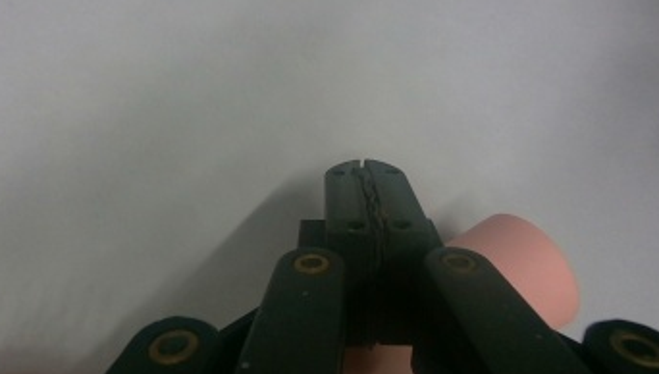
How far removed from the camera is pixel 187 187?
0.113 metres

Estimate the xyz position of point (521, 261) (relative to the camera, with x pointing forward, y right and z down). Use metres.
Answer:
(0.089, 0.040, 0.016)

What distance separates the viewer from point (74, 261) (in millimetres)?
103

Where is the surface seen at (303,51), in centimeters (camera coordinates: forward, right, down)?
(12.9, -0.8, -4.2)

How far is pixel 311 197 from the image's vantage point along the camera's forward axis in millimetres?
118

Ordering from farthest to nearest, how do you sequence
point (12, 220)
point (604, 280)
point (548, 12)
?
point (548, 12) > point (604, 280) > point (12, 220)

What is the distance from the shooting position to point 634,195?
0.138m

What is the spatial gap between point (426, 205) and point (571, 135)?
0.190ft

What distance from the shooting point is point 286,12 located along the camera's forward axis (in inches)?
5.17

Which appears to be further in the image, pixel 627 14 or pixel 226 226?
pixel 627 14

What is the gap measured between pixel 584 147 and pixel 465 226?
5.3 centimetres

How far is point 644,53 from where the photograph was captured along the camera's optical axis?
15.3cm

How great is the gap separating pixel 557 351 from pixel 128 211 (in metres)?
0.100

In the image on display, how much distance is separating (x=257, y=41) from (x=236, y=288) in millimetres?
73

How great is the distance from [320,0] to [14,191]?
10.3 centimetres

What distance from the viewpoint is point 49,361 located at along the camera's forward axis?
0.319ft

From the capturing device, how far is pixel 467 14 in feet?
0.470

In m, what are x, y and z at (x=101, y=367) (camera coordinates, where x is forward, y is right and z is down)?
(0.099, -0.055, 0.043)

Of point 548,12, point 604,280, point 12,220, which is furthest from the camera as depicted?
point 548,12

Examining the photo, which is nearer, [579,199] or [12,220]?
[12,220]

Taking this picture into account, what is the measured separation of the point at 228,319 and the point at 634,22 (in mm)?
176

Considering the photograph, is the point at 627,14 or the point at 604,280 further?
the point at 627,14

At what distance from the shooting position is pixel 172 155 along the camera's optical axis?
0.114 m
